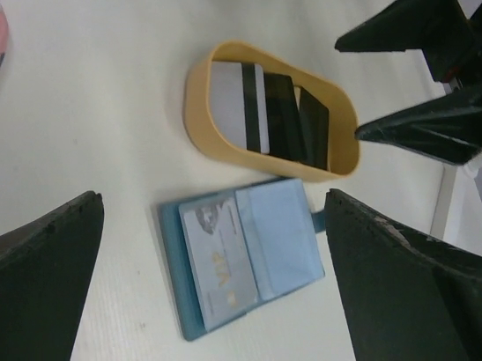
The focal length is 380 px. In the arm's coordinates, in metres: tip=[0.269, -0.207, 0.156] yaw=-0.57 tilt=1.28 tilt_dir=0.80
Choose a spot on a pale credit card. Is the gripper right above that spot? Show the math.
Pale credit card: at (215, 239)
Where the gripper would land: (98, 236)
Offset right in the picture ≈ 0.091 m
Offset up in the picture ≈ 0.001 m
Picture right, in the arm's axes = (cos(yaw), sin(yaw)) = (cos(-0.57), sin(-0.57)) = (0.842, -0.540)
Picture up, in the arm's axes = (-sin(yaw), cos(yaw)) = (0.540, 0.842)
Move = offset right · picture right + offset up · picture up = 0.091 · (0.842, -0.540) + 0.001 · (0.540, 0.842) = (0.077, -0.048) m
Target = tip + move = (0.269, -0.207) + (0.077, -0.048) = (0.346, -0.255) m
Length of the move = √(0.077² + (-0.048)²) = 0.091 m
Lined up (within 0.02 m)? 0.091 ≥ 0.02, so no
